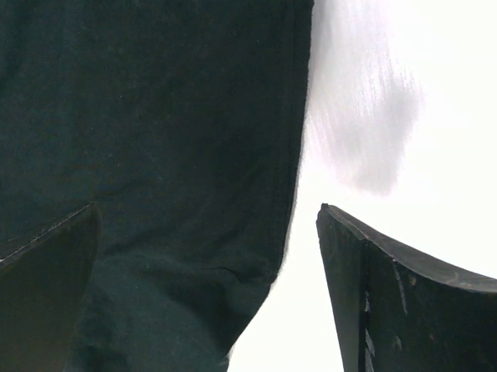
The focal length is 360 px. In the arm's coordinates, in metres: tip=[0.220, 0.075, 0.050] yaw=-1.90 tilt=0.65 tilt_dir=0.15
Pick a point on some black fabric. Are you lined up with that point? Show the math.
Black fabric: at (119, 121)
Spot straight below the gripper: (230, 185)
Error right in the image ≈ -0.059 m
Error up in the image ≈ 0.030 m
Image right, in the arm's axes = (cos(yaw), sin(yaw)) = (cos(-1.90), sin(-1.90)) = (-0.323, -0.946)
Image up, in the arm's axes = (-sin(yaw), cos(yaw)) = (0.946, -0.323)
Move = error right * image right + error up * image up = -0.059 * (-0.323, -0.946) + 0.030 * (0.946, -0.323) = (0.047, 0.046) m
Goal = tip + move = (0.220, 0.075) + (0.047, 0.046) = (0.267, 0.121) m
Distance to move = sqrt(0.047^2 + 0.046^2) = 0.066 m
Lined up (within 0.02 m)? 0.066 >= 0.02, so no
